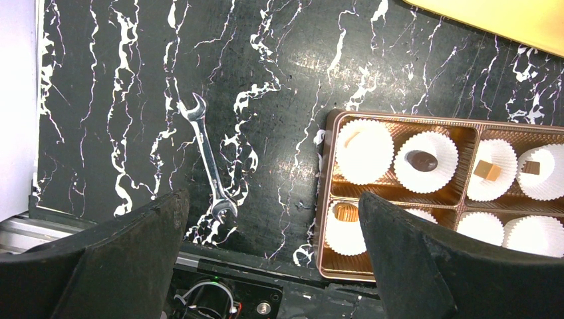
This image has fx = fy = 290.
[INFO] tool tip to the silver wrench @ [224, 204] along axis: 12.3 centimetres
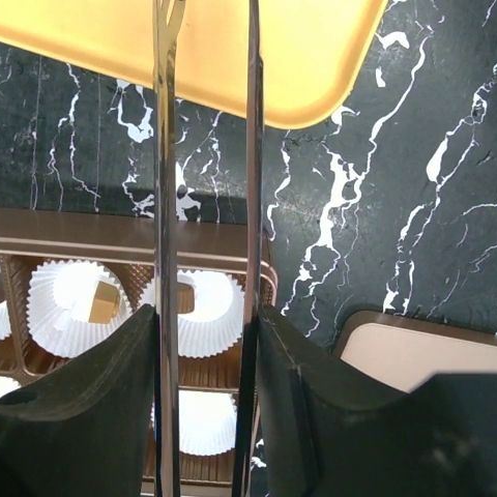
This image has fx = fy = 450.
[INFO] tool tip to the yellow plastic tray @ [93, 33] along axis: 17.1 centimetres
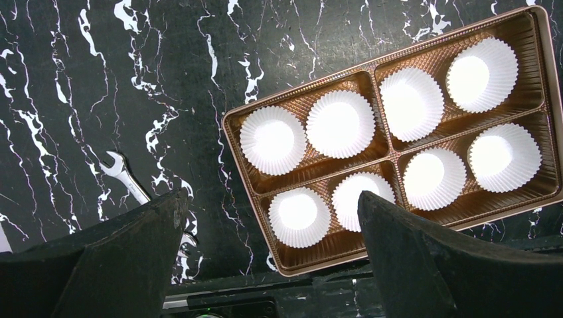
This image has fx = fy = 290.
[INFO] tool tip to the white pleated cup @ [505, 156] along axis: 12.4 centimetres
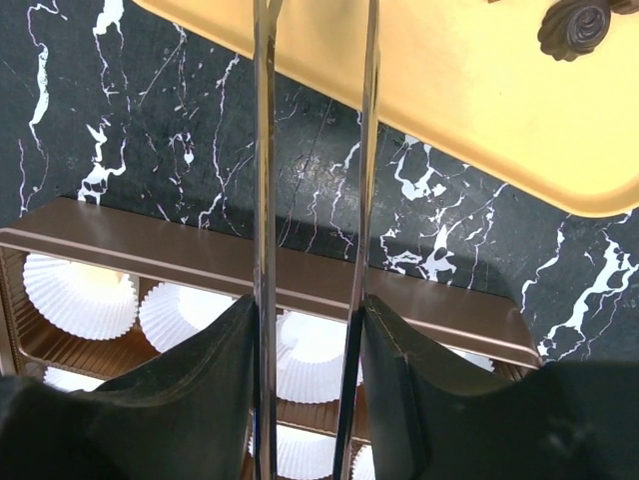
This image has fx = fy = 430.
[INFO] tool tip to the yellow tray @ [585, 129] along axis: 10.4 centimetres
